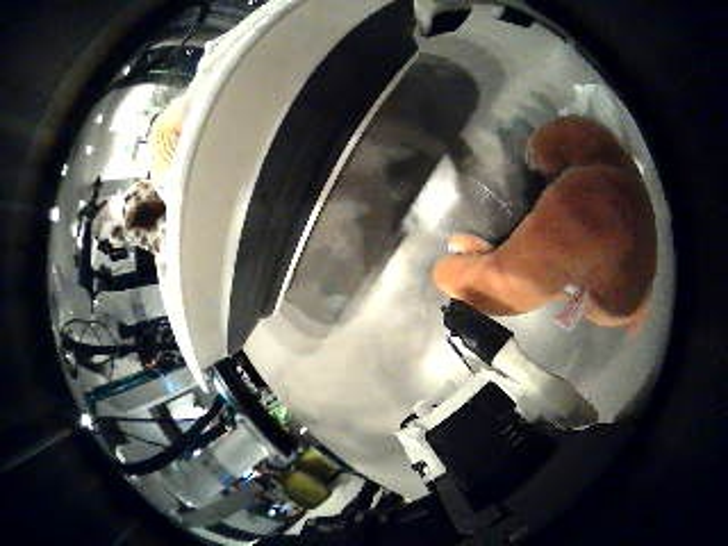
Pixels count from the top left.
The photo places point (328, 128) at a depth of 7.4 cm.
The depth of point (292, 246) exceeds that of point (294, 194) by 3.7 cm.
The depth offset of point (451, 360) relative to the white container near (228, 194) is 8.1 cm.
The vector from the white container near (228, 194) to point (294, 194) has a length of 4.9 cm.
From the lens, point (362, 394) is about 16.9 cm away.
The real-world distance between point (292, 246) and point (328, 128) is approximately 8.5 cm.
